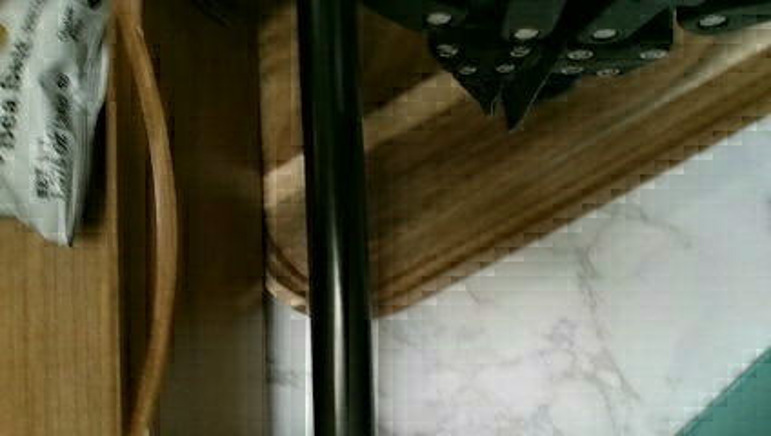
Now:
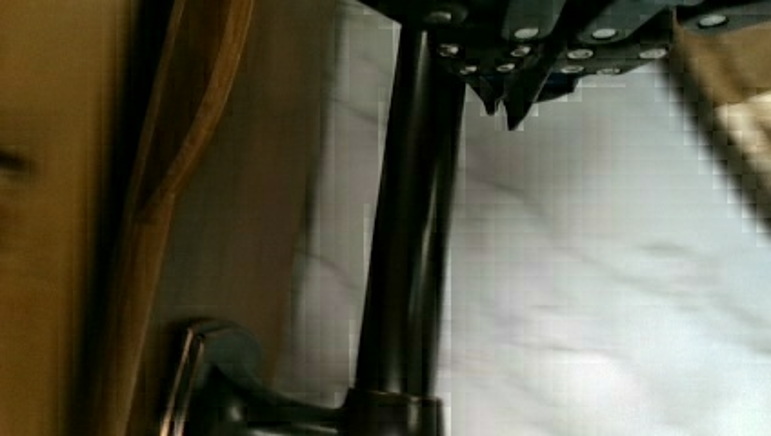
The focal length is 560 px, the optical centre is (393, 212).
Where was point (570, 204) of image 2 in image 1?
hidden
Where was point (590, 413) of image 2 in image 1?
out of view
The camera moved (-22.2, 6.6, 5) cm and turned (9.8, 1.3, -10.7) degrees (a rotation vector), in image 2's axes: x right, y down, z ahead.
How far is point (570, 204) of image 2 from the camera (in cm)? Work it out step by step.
In image 1: hidden, so can't triangulate
Depth by eye ≈ 22.9 cm
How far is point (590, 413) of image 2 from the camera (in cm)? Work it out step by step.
In image 1: out of view, so can't triangulate
Depth by eye ≈ 20.8 cm
